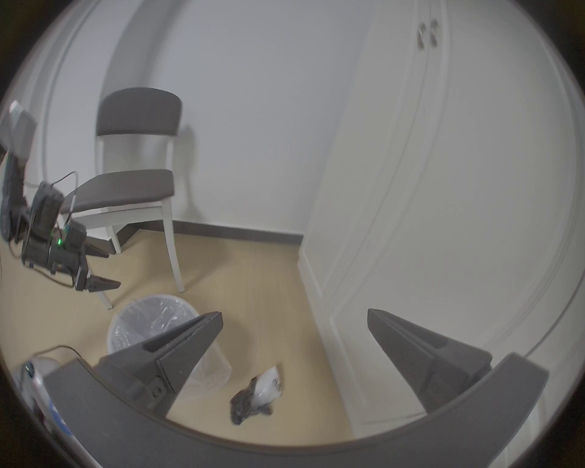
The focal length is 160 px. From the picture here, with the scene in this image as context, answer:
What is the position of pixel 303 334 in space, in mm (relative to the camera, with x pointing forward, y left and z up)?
(562, -46, -396)

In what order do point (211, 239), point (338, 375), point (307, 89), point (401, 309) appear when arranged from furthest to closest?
point (211, 239) → point (307, 89) → point (338, 375) → point (401, 309)

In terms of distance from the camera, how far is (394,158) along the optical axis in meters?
0.311

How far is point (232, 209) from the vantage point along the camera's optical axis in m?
0.895

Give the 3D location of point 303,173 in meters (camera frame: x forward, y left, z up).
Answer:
(0.872, -0.064, 0.352)

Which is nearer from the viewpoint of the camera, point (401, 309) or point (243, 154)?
point (401, 309)

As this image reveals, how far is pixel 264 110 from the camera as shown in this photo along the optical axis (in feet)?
2.159

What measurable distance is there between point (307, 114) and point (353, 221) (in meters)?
0.655

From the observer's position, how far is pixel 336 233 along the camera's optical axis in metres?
0.535

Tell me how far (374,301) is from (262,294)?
0.500m

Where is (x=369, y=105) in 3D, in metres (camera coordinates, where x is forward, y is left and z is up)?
(0.386, -0.250, 0.416)

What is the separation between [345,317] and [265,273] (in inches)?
19.43

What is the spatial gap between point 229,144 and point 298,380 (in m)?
1.052

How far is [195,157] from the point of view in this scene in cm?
70.1

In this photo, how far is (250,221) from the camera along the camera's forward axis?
0.958 metres

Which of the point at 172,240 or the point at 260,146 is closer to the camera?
the point at 172,240

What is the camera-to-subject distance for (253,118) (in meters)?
0.671

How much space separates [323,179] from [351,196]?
0.246m

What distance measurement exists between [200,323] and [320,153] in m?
0.936

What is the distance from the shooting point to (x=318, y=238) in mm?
669

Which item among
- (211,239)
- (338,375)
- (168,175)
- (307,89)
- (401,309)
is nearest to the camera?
(401,309)

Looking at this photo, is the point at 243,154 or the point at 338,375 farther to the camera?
the point at 243,154

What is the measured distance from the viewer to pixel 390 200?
1.062 feet
